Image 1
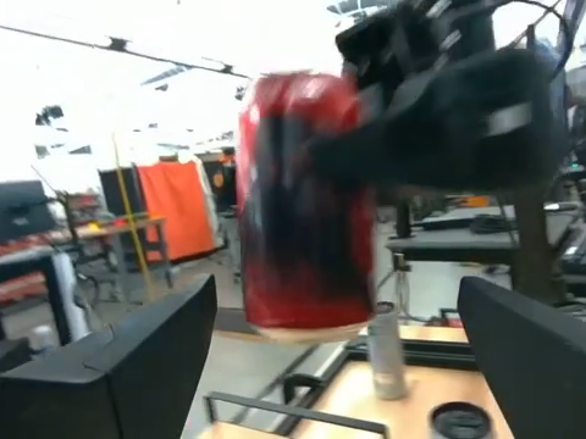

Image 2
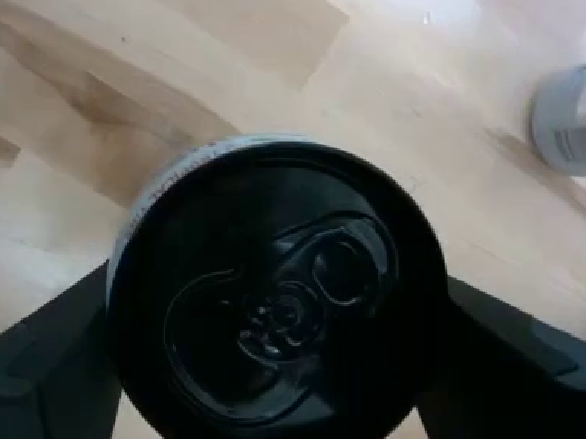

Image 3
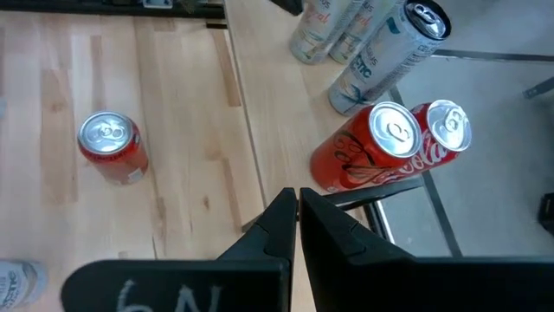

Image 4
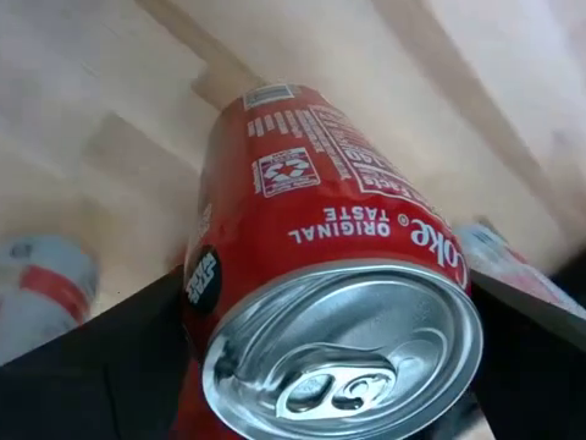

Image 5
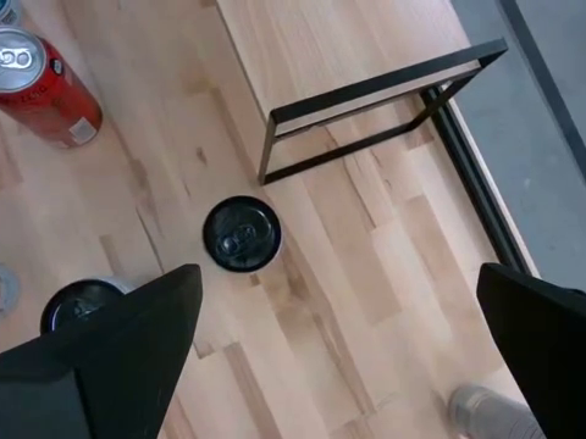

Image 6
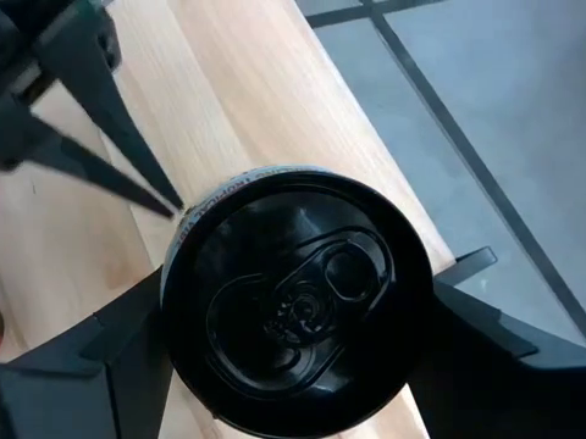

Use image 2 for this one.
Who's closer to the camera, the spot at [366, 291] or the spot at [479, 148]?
spot at [366, 291]
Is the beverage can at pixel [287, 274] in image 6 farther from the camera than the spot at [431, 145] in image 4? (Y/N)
N.
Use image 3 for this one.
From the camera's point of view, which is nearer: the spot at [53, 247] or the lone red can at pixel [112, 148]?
lone red can at pixel [112, 148]
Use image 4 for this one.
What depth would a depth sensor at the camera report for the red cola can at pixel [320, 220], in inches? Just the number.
2.8
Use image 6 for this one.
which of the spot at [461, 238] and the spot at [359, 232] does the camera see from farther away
spot at [461, 238]
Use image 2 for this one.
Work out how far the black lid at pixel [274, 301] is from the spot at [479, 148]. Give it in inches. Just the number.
8.5
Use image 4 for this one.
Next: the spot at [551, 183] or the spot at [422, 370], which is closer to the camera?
spot at [422, 370]
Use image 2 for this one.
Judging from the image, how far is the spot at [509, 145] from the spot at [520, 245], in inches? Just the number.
2.1
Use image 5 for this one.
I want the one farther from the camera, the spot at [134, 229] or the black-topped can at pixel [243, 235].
spot at [134, 229]
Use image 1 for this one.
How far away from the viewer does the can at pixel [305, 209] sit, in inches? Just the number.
6.9
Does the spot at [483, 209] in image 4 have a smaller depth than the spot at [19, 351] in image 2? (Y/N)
N.
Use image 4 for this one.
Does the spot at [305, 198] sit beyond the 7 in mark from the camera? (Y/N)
N.
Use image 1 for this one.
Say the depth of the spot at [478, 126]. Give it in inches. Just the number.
6.8
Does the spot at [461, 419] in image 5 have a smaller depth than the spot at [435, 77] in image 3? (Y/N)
Y.
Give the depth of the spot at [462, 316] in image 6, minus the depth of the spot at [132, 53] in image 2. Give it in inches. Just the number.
-5.3
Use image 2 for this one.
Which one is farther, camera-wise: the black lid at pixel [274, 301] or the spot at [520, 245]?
spot at [520, 245]
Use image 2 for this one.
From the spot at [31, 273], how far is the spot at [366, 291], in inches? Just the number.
7.2
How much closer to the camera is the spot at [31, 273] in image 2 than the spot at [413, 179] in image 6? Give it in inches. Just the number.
53.7
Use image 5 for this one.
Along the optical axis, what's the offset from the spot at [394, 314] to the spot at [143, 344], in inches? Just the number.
-14.3
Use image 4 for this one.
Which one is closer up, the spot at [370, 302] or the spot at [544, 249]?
spot at [370, 302]
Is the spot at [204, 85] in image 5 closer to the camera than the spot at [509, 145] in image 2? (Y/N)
N.
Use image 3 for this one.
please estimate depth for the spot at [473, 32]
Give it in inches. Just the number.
94.0
